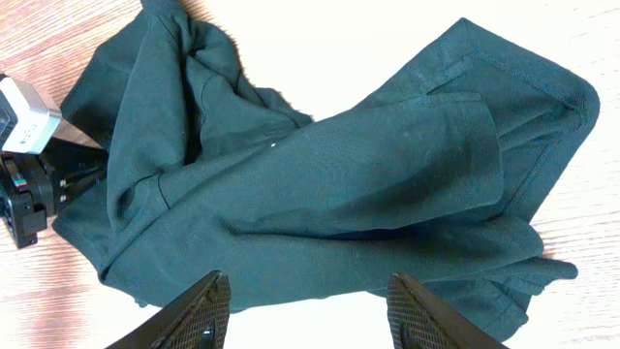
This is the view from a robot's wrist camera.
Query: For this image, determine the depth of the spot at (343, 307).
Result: Somewhere near 0.296 m.
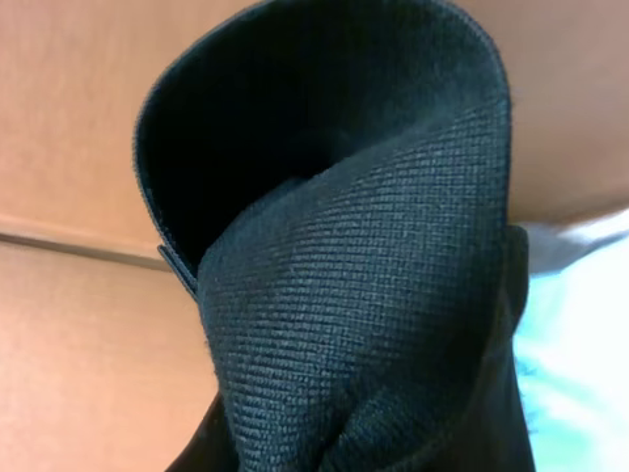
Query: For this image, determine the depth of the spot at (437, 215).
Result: Somewhere near 0.072 m.
